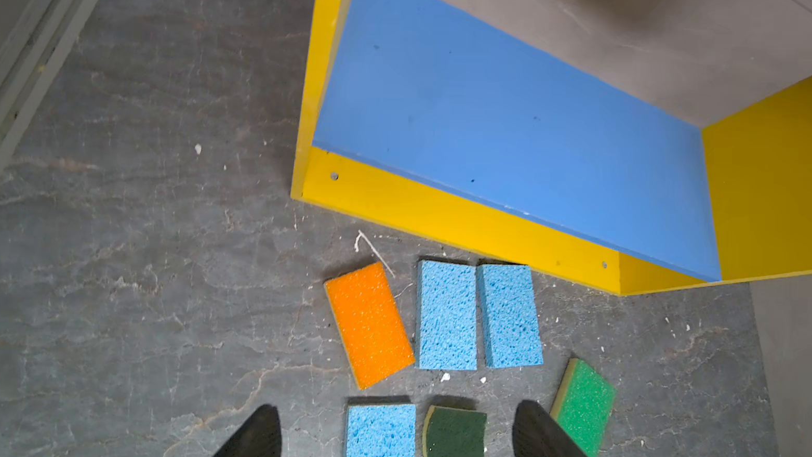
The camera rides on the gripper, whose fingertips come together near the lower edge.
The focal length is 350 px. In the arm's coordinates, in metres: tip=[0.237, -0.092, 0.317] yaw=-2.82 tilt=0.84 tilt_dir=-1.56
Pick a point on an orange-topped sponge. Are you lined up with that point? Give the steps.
Orange-topped sponge: pixel (366, 313)
Going straight down, the gripper lands at: (301, 374)
Offset right in the picture ≈ 0.064 m
Offset up in the picture ≈ 0.058 m
Picture right, in the arm's axes = (cos(yaw), sin(yaw)) = (cos(-2.82), sin(-2.82)) = (-0.949, -0.316)
Picture up, in the arm's axes = (-sin(yaw), cos(yaw)) = (0.316, -0.949)
Move = offset right * picture right + offset up * picture up = 0.064 * (-0.949, -0.316) + 0.058 * (0.316, -0.949) = (-0.042, -0.075) m
New position = tip + move = (0.237, -0.092) + (-0.042, -0.075) = (0.195, -0.167) m
Distance to move = sqrt((-0.042)^2 + (-0.075)^2) = 0.086 m
Lined up (within 0.02 m)? 0.086 >= 0.02, so no
